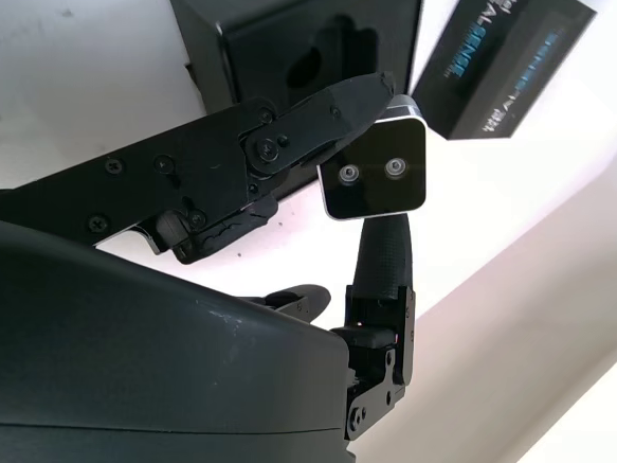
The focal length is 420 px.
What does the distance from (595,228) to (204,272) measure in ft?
3.593

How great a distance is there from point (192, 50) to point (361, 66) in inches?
2.59

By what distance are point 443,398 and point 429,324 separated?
0.544 feet

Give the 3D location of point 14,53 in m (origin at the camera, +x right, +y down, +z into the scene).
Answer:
(-0.088, -0.053, 0.125)

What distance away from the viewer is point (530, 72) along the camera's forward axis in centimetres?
24.7

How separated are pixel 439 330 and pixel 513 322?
0.173m

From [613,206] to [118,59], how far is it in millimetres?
1216

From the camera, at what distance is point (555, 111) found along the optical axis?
0.430 metres

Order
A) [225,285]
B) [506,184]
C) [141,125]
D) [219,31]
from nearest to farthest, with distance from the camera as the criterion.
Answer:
[219,31], [141,125], [225,285], [506,184]

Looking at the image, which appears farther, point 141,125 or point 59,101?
point 141,125

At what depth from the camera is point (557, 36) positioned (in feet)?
0.775

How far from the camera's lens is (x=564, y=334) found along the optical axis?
926 mm

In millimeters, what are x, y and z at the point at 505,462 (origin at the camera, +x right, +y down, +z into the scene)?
(357, 418, 738)

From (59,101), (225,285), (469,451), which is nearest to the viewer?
(59,101)

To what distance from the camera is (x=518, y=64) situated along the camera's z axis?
0.232 m

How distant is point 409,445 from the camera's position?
870 millimetres

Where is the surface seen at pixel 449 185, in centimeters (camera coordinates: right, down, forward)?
(13.2, -4.3, 38.9)

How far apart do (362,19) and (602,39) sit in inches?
14.20

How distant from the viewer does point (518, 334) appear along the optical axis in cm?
94.5

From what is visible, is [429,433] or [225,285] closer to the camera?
[225,285]

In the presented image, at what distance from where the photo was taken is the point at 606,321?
0.918m

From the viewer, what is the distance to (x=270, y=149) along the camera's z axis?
93 mm

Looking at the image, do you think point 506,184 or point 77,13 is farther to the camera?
point 506,184
